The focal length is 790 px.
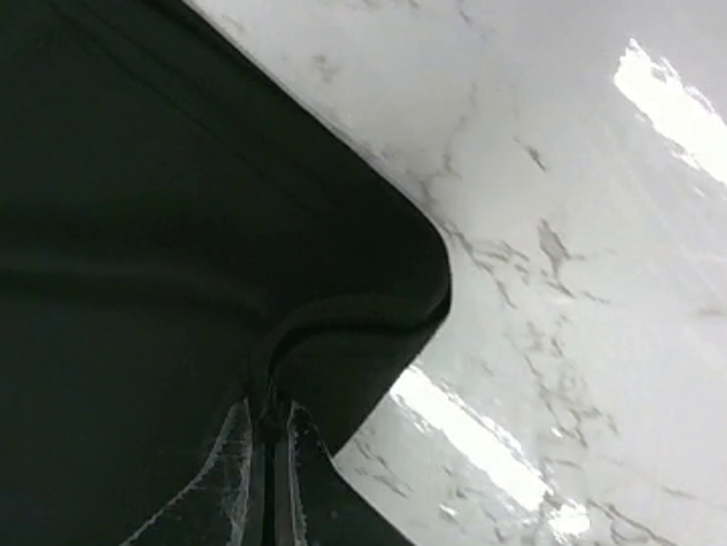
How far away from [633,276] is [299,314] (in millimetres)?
84

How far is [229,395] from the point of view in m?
0.230

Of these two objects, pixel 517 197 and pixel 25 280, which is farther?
pixel 25 280

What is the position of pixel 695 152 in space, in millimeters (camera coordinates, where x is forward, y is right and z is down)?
(184, 73, -26)

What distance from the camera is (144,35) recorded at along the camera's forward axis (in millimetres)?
199

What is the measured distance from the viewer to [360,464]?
22.5cm

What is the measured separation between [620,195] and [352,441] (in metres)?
0.097

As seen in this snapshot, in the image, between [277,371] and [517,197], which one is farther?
[277,371]

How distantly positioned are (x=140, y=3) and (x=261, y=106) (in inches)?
1.57

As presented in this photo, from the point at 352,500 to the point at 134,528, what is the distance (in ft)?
0.605

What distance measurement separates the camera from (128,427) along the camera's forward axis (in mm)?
241

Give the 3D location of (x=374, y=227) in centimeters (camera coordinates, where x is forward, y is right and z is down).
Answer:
(20.4, 0.2, -1.1)

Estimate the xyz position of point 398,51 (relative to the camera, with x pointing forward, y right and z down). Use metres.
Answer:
(0.189, 0.008, -0.052)

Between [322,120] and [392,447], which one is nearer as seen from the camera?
[322,120]

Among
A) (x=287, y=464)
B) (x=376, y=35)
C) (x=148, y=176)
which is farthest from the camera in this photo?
(x=148, y=176)

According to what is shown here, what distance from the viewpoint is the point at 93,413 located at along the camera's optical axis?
0.242 metres

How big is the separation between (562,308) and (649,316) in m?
0.020

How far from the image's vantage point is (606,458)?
20.9cm

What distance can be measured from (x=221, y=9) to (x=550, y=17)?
0.077 m

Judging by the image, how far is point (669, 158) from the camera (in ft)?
0.607

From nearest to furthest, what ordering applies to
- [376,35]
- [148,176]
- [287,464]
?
[287,464] → [376,35] → [148,176]

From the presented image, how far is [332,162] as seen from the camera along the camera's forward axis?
0.201 meters

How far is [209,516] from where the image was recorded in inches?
3.49
